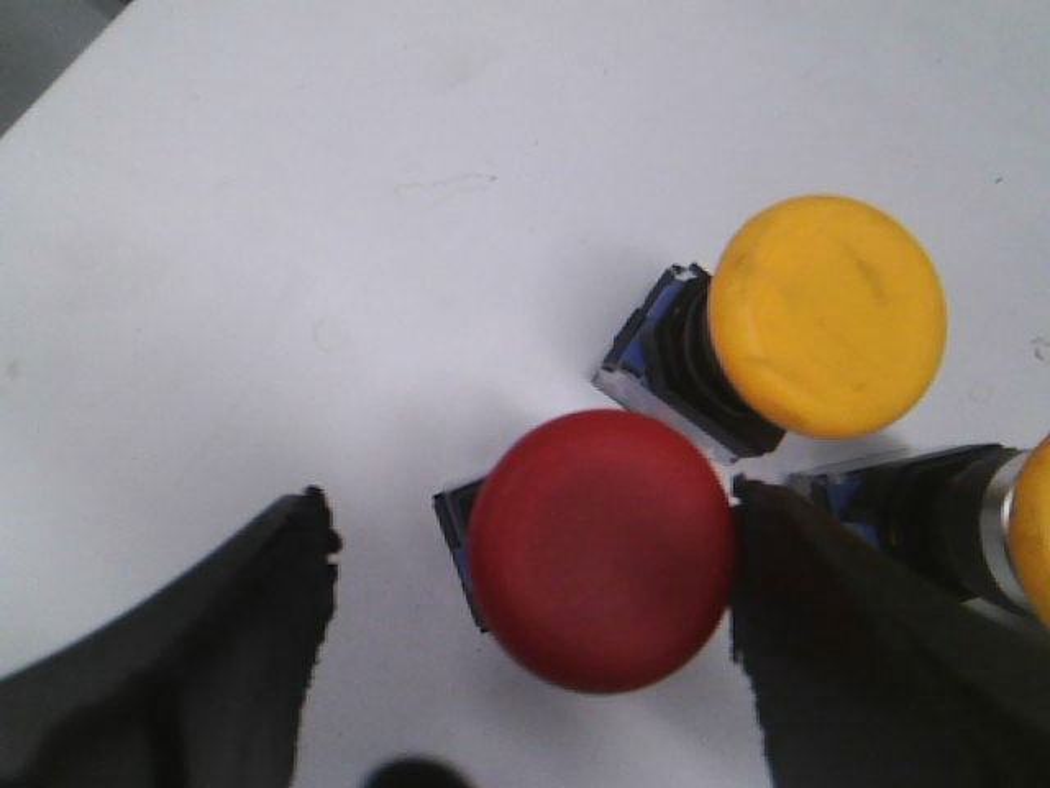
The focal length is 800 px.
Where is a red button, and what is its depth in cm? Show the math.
Position in the image: (602, 550)
Endpoints: (551, 420), (645, 686)
Size in the image = √((645 - 551)² + (686 - 420)²) = 282 px
Actual size ≈ 3.8 cm
Distance from the camera = focal length · actual size / size in the image = 800 · 3.8 / 282 = 10.8 cm
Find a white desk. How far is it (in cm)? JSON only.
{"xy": [330, 199], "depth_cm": 18.8}
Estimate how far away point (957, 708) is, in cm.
6.8
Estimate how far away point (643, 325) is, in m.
0.171
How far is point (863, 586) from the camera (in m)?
0.085
